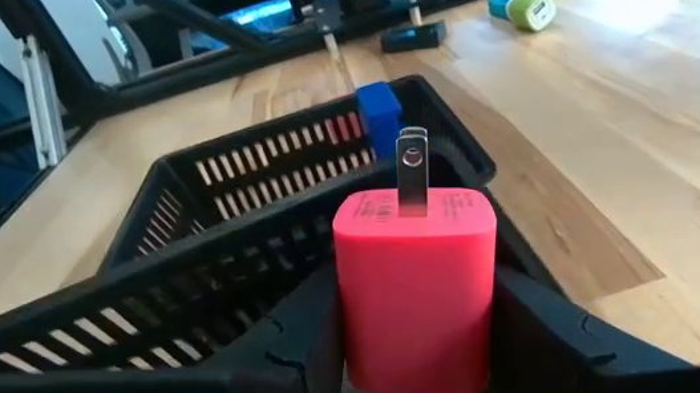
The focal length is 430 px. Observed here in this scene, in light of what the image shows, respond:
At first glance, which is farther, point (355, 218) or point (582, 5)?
point (582, 5)

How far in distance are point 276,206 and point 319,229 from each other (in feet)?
0.05

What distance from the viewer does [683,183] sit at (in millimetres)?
185

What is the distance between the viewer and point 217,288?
148mm

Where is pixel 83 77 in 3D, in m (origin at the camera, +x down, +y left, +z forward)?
(-0.139, 0.311, 0.524)

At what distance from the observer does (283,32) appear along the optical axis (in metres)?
0.55

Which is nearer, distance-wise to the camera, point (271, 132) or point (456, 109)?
point (271, 132)

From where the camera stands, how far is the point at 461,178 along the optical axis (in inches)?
5.58

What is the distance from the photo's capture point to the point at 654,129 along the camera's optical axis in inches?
8.75

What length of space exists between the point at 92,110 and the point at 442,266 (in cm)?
57.8

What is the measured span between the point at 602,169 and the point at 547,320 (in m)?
0.17

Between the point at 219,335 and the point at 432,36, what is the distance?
358 millimetres

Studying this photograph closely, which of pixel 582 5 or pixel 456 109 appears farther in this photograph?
pixel 582 5

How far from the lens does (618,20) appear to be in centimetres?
34.9

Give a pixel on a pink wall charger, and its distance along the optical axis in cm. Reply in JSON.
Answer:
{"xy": [413, 290], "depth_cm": 7.9}

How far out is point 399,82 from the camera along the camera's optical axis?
0.23 metres

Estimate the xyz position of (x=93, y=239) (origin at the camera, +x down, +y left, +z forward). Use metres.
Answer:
(0.030, 0.175, 0.306)

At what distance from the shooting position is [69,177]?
0.42 metres
